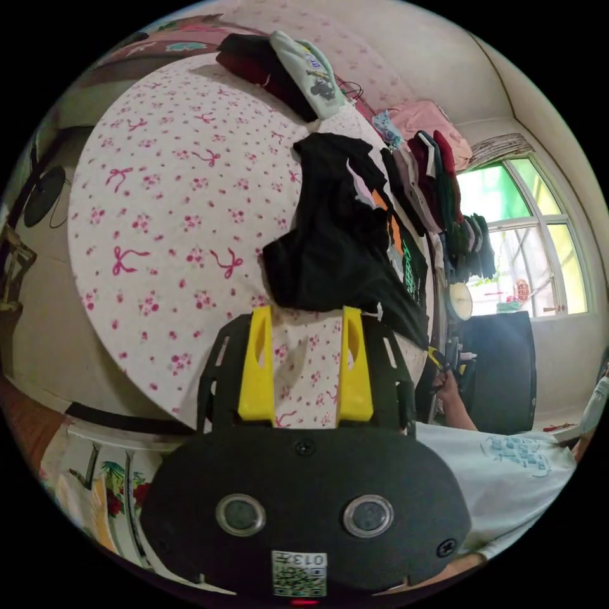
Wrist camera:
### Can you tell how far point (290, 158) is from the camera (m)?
0.228 m

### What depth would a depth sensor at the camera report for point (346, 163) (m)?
0.339 m

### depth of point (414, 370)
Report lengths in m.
0.547 m

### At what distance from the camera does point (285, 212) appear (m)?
0.216 m

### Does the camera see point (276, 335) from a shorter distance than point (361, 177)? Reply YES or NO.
YES

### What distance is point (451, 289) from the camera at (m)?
1.081 m

